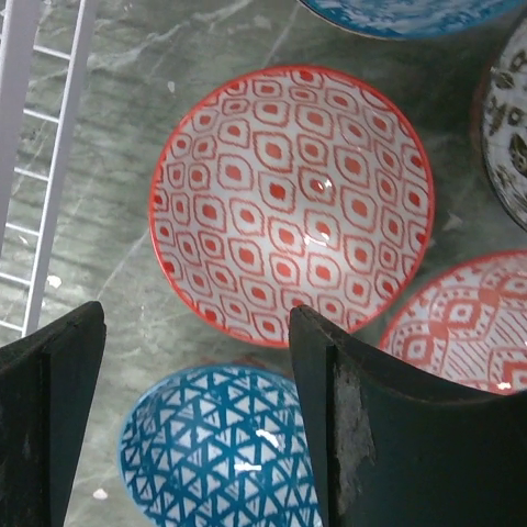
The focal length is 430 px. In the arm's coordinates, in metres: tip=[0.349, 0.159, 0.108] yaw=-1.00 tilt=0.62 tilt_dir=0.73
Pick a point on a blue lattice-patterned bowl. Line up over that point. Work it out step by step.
Blue lattice-patterned bowl: at (221, 449)
Where the gripper would land: (222, 254)
Error right in the image ≈ 0.000 m
Error up in the image ≈ -0.127 m
Image right, in the arm's axes = (cos(yaw), sin(yaw)) = (cos(-1.00), sin(-1.00)) = (0.540, -0.841)
Image up, in the arm's axes = (-sin(yaw), cos(yaw)) = (0.841, 0.540)
Move = error right * image right + error up * image up = 0.000 * (0.540, -0.841) + (-0.127) * (0.841, 0.540) = (-0.107, -0.069) m
New position = tip + move = (0.349, 0.159) + (-0.107, -0.069) = (0.242, 0.090) m
Distance to move = sqrt((-0.107)^2 + (-0.069)^2) = 0.127 m
Lined up before moving (within 0.02 m)? 0.127 >= 0.02, so no
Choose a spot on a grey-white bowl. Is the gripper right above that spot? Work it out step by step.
Grey-white bowl: at (523, 132)
Where the gripper would land: (222, 254)
Error right in the image ≈ 0.143 m
Error up in the image ≈ 0.062 m
Image right, in the arm's axes = (cos(yaw), sin(yaw)) = (cos(-1.00), sin(-1.00)) = (0.540, -0.841)
Image up, in the arm's axes = (-sin(yaw), cos(yaw)) = (0.841, 0.540)
Move = error right * image right + error up * image up = 0.143 * (0.540, -0.841) + 0.062 * (0.841, 0.540) = (0.129, -0.087) m
New position = tip + move = (0.349, 0.159) + (0.129, -0.087) = (0.478, 0.072) m
Distance to move = sqrt(0.129^2 + (-0.087)^2) = 0.156 m
Lined up (within 0.02 m)? 0.156 >= 0.02, so no
